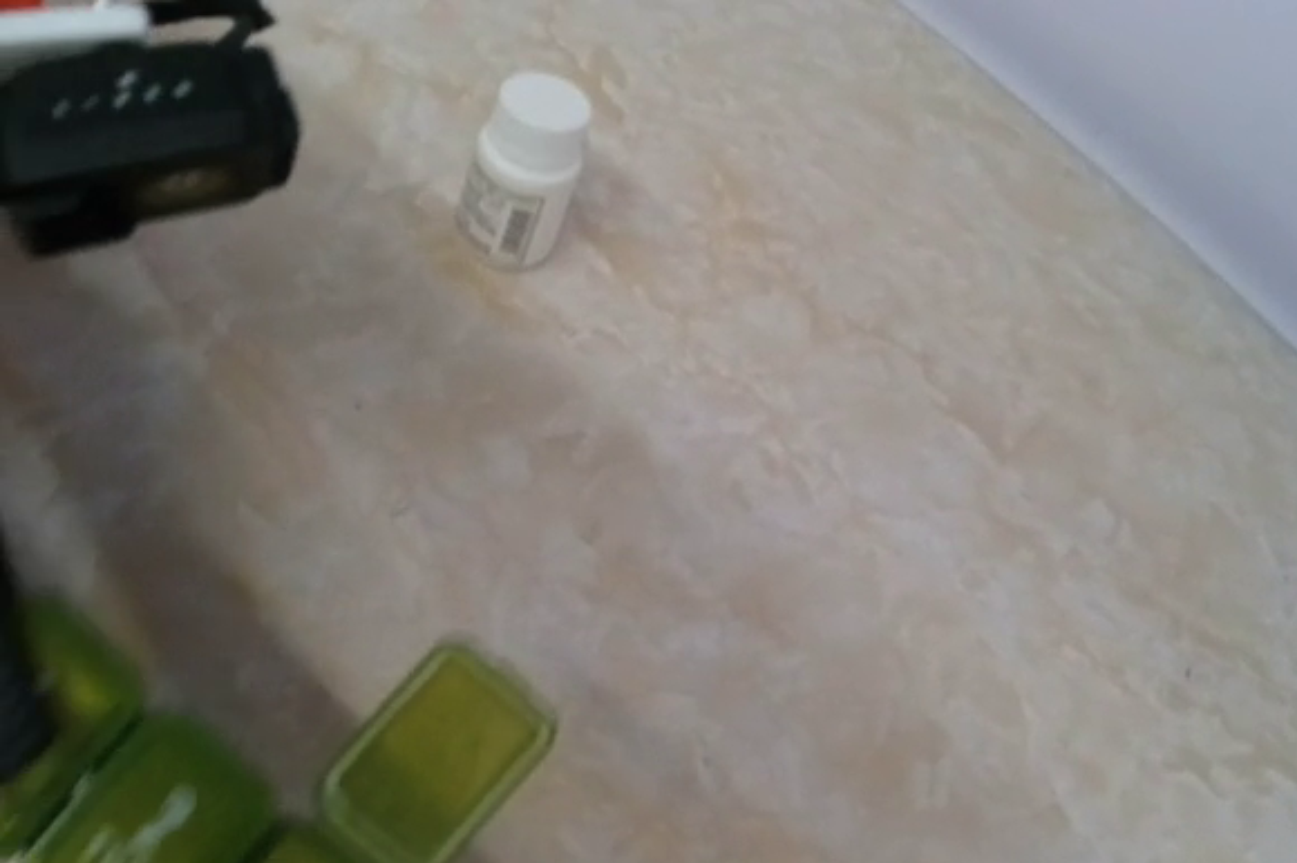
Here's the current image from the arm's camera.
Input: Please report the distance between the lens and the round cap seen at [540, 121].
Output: About 0.322 m.
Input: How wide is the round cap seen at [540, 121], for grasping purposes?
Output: I'd estimate 0.027 m.
